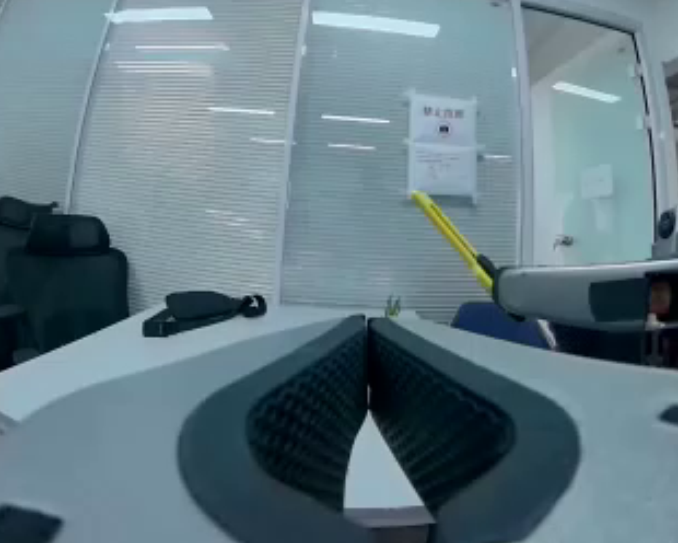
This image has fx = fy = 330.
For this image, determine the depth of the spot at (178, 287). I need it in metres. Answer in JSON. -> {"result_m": 1.41}
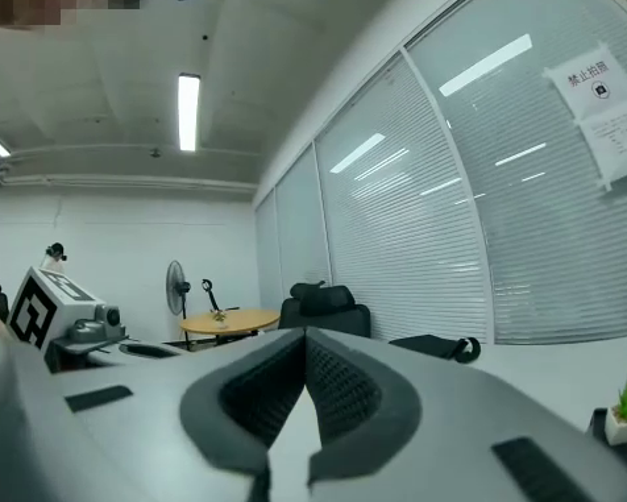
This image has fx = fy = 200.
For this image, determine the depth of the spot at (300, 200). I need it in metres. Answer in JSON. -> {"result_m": 1.97}
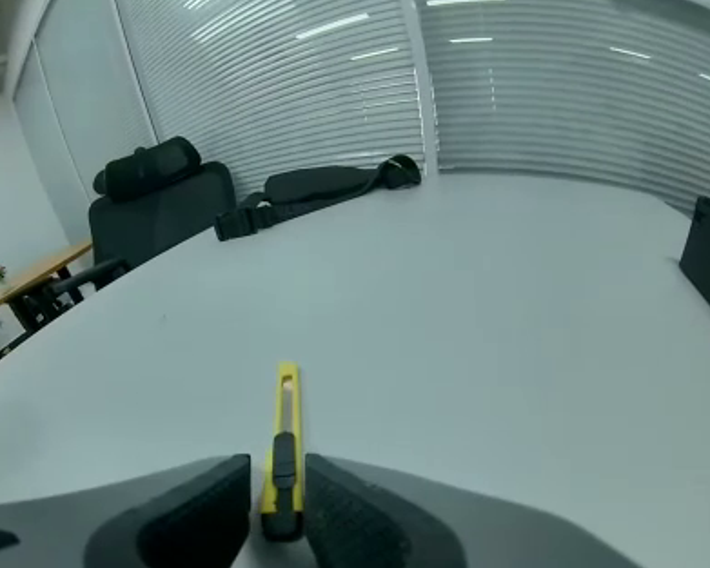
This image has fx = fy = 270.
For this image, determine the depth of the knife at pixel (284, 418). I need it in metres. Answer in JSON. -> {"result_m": 0.13}
